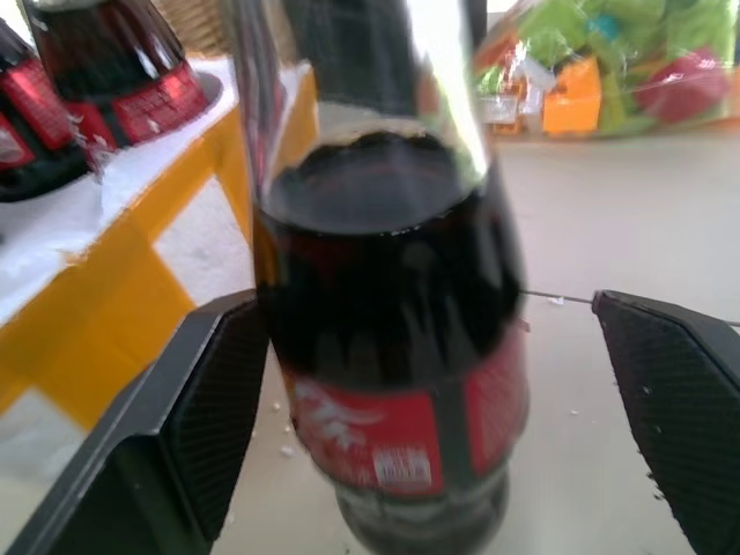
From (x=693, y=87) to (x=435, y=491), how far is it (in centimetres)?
32.0

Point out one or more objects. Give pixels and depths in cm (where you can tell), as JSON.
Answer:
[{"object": "crate", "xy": [126, 230], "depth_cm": 12.3}, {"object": "cola bottle", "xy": [392, 347]}]

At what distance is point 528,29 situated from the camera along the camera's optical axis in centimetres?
29.7

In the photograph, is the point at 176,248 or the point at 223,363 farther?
the point at 176,248

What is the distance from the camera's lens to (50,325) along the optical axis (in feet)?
0.350

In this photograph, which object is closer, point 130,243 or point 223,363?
point 223,363

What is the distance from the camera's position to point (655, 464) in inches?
3.04

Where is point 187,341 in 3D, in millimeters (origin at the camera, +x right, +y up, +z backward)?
(-27, -10, -68)

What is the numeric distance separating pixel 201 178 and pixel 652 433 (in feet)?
0.451

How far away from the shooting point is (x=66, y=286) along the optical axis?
0.355 ft

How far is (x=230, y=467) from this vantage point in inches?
2.87

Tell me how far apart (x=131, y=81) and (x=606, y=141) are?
288 mm

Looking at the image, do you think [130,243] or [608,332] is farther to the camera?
[130,243]

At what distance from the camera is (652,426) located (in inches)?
3.08

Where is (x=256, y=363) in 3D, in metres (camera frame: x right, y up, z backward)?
(-0.020, -0.016, -0.084)

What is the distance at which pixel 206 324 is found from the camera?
0.072 meters

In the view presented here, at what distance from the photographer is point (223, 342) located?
7.1 centimetres

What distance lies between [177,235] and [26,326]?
0.166 ft
